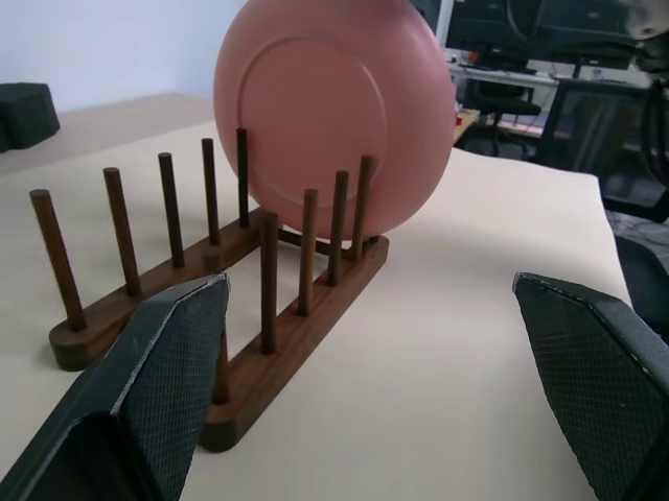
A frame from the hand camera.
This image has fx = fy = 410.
Camera-to-point at <603, 406> range?
2.7 inches
Guess how far the point at <593, 440> is from the lens.
2.8 inches
Which object, the point at <557, 371> or the point at <241, 61>, has more distance to the camera?
the point at <241, 61>
Please compute the straight-line distance between the point at <603, 406> and the point at <241, 61>.
11.4 inches
Pick the farther one: the point at <346, 51> or the point at <280, 115>.
the point at <280, 115>
Depth of the point at <307, 267> from the viewer?
9.0 inches
